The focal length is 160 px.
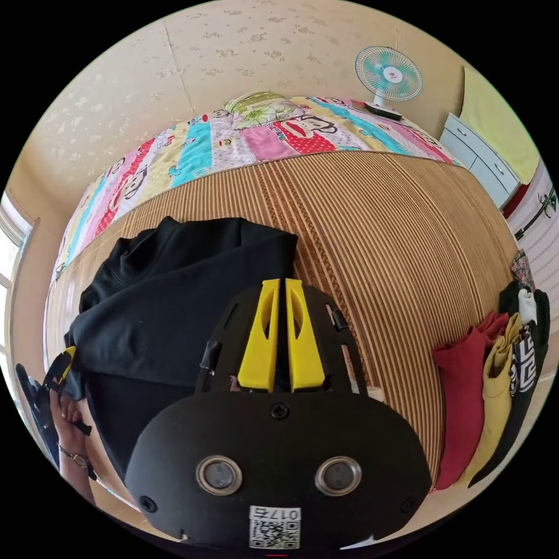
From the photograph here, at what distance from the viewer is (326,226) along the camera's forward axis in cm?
27.7

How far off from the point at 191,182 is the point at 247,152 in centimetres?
20.1

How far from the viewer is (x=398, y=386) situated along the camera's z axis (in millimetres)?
180

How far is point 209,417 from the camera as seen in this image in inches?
1.63

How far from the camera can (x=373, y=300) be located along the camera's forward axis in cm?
22.8

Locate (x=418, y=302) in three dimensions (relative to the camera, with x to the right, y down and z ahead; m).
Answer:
(0.234, 0.029, 0.217)

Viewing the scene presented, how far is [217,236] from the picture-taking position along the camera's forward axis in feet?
0.841

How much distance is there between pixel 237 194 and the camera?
0.321 metres

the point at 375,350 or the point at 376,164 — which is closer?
the point at 375,350

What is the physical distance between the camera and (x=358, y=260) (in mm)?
251

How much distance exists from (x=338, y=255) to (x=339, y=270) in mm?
26

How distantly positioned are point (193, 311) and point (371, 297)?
0.859 feet

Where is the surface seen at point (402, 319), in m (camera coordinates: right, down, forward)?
(0.193, 0.053, 0.213)

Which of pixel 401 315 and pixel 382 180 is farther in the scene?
pixel 382 180

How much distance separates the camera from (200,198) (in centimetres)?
32.4

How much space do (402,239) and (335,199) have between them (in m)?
0.157

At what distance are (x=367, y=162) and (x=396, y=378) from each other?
0.515 metres

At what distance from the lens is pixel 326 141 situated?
0.398 meters

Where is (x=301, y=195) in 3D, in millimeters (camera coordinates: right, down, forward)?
(43, -185, 307)

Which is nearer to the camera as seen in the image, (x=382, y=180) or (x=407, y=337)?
(x=407, y=337)

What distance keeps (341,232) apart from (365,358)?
0.210m
